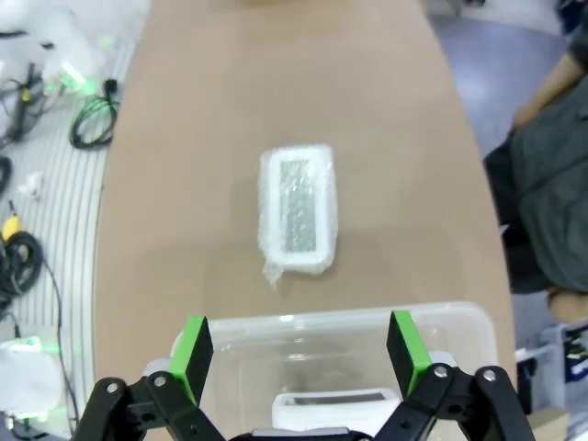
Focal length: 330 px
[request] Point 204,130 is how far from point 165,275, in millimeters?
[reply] ~229 mm
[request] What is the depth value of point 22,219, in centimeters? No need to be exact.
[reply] ~64 cm
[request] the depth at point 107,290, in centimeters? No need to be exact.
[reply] ~44 cm
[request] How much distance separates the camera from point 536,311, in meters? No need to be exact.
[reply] ~1.20 m
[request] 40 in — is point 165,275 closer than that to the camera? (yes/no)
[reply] yes
